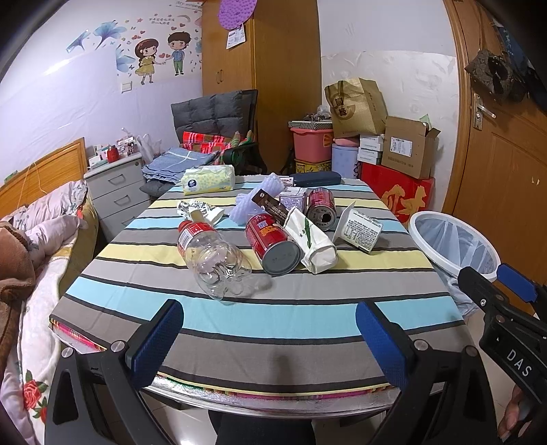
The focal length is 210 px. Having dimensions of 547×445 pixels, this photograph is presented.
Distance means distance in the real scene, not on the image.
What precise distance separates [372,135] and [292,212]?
857 mm

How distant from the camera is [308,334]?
181 millimetres

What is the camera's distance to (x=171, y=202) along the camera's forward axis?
1.534 feet

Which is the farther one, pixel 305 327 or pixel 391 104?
pixel 391 104

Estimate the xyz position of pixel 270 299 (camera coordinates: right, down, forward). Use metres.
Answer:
(-0.001, 0.064, 0.221)

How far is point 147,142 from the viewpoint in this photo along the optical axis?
1.153 metres

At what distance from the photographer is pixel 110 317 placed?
0.184 m

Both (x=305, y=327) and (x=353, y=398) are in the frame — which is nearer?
(x=353, y=398)

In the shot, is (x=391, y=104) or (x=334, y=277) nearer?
(x=334, y=277)

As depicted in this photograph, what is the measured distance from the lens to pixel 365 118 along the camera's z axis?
79.2cm

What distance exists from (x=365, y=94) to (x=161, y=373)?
1.112m

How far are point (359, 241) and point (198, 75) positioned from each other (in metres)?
1.803

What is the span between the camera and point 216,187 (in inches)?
19.31

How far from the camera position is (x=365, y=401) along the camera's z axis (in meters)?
0.119

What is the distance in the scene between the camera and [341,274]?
0.249 m

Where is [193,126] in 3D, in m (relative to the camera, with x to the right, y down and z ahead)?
(-0.385, -0.561, 0.882)

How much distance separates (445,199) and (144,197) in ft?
5.474

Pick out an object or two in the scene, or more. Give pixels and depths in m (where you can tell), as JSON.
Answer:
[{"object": "tissue pack", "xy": [208, 179], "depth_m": 0.480}, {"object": "dark case", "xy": [316, 178], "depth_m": 0.509}, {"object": "clear bottle", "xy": [214, 263]}]
